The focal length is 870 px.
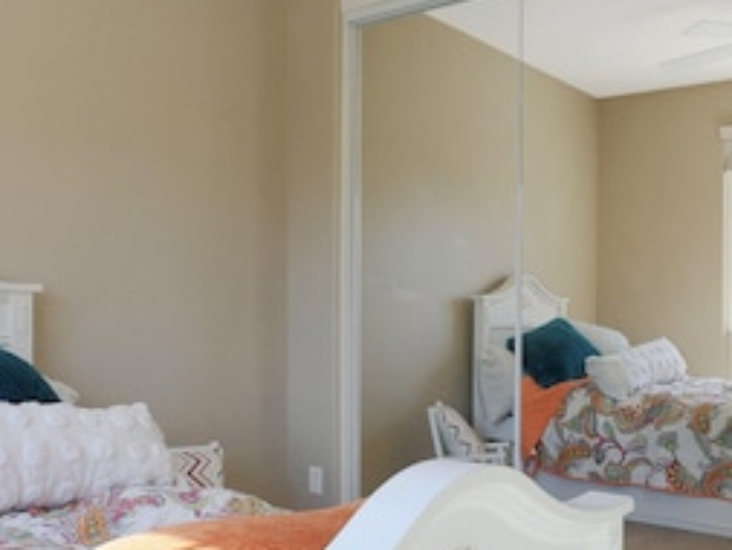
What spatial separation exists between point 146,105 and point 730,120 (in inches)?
82.2

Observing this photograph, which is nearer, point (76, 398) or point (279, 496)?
point (76, 398)

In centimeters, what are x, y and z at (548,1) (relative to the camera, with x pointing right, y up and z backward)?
(68, 100, -319)

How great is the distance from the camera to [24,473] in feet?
6.15

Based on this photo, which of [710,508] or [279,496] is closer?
[710,508]

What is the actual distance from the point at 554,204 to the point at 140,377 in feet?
5.46

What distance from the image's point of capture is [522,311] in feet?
10.6

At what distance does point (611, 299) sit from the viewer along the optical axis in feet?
10.1

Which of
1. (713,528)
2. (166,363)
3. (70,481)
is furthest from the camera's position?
(166,363)

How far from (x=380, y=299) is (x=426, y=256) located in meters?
0.30

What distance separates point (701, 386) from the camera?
113 inches

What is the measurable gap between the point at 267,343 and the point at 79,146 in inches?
44.9

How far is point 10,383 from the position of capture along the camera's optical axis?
2.37 metres

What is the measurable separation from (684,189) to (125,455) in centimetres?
201

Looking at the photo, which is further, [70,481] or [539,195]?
[539,195]

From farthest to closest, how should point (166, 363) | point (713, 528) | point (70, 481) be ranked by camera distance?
point (166, 363)
point (713, 528)
point (70, 481)

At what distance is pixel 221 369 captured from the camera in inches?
141

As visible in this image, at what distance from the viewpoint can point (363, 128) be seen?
375 centimetres

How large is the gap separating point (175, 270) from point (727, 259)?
6.64 ft

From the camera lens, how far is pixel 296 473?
3816 millimetres

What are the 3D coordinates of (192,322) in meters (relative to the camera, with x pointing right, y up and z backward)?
(-0.67, -0.19, -3.48)

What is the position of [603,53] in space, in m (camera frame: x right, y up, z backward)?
(0.87, 0.80, -3.15)

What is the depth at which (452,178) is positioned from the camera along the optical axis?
11.2 feet
